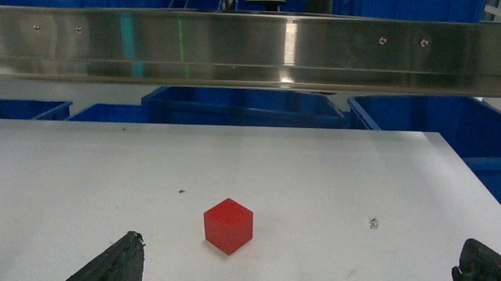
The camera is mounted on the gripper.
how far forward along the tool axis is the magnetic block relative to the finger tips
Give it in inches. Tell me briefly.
7.9 inches or so.

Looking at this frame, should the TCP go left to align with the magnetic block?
Yes

